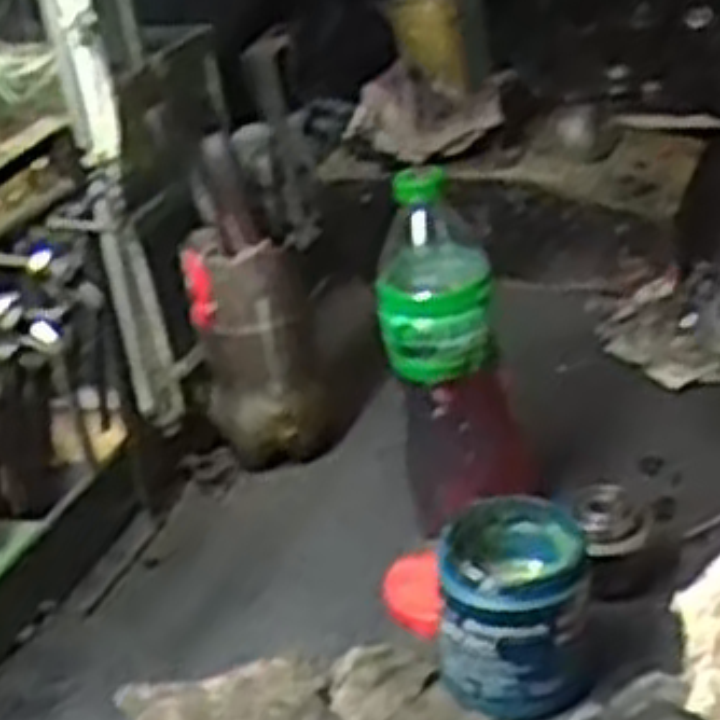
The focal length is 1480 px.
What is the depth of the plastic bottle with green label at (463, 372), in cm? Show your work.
Edges: (406, 167), (475, 500)
True size ≈ 22.7 cm
Apparent size = √((475 - 406)² + (500 - 167)²) = 340 px
Depth = focal length × true size / apparent size = 1480 × 22.7 / 340 = 98.8 cm
